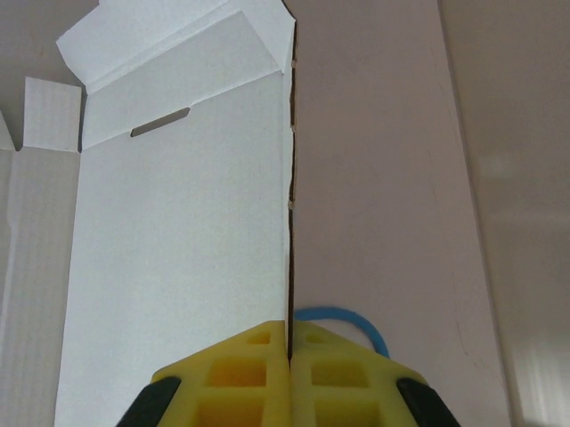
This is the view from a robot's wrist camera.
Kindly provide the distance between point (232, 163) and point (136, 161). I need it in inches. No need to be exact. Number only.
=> 2
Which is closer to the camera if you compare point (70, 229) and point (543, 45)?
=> point (70, 229)
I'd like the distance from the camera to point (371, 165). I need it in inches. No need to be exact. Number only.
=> 12
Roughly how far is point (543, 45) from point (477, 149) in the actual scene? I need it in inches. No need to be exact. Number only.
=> 5
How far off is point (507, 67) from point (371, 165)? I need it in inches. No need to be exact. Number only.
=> 9
